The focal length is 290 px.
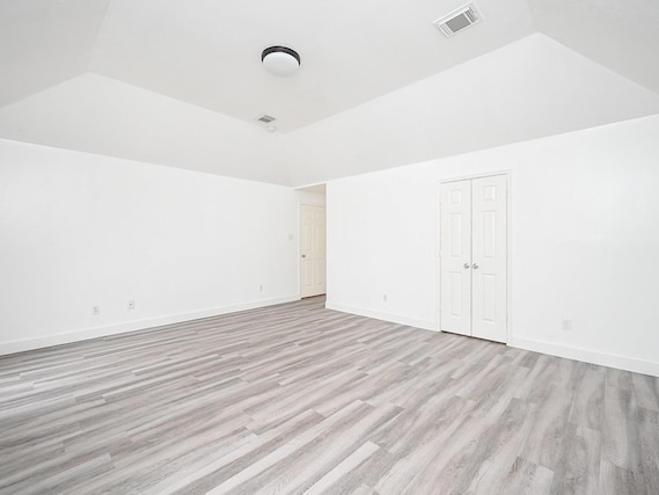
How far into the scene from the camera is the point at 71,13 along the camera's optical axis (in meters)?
2.02

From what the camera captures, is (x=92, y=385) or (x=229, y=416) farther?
(x=92, y=385)

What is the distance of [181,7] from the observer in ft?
7.32

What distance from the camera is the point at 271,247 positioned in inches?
250

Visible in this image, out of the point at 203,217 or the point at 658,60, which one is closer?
the point at 658,60

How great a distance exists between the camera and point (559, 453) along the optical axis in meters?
1.76

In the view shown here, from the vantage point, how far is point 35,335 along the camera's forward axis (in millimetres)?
3759

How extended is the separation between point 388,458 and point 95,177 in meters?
4.96

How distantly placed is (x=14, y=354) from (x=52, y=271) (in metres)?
1.02

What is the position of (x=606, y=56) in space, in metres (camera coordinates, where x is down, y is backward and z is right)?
(-1.48, -2.23, 2.14)

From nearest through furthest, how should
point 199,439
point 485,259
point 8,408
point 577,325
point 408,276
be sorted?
1. point 199,439
2. point 8,408
3. point 577,325
4. point 485,259
5. point 408,276

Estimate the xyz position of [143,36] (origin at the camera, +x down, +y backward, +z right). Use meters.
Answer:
(-1.83, -2.56, -1.61)

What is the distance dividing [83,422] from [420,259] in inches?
164

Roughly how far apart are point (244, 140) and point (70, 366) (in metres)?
3.73

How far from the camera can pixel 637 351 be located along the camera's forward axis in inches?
114

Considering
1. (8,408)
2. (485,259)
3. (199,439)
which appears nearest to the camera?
(199,439)

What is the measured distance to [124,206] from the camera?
446cm

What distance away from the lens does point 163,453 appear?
1.82 m

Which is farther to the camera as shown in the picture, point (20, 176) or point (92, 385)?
point (20, 176)

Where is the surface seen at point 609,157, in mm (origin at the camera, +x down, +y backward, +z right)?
(-953, -3044, 2961)

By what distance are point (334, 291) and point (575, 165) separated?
13.7 ft

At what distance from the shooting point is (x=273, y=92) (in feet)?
11.4

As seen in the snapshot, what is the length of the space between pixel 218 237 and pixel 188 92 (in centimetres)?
262
